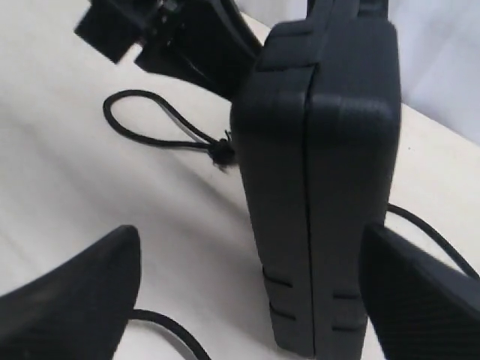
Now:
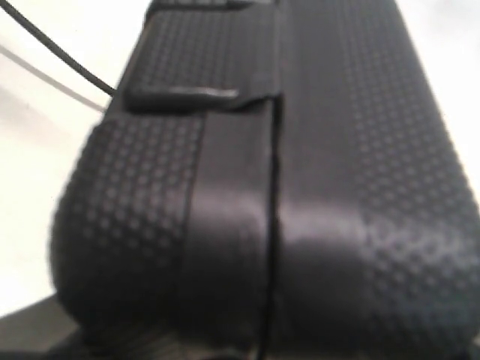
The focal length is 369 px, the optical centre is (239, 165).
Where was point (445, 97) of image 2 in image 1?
out of view
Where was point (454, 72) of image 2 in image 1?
out of view
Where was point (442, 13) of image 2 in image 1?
out of view
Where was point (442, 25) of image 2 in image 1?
out of view
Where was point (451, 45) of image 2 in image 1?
out of view
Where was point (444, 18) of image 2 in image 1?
out of view
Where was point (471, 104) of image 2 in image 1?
out of view
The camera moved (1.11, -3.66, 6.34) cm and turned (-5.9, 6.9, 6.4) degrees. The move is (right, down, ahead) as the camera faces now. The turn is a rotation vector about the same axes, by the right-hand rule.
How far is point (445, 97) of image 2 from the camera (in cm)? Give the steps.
In image 1: out of view, so can't triangulate
Estimated depth ≈ 45.8 cm
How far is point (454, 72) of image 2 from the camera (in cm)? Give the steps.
In image 1: out of view, so can't triangulate
Estimated depth ≈ 43.5 cm
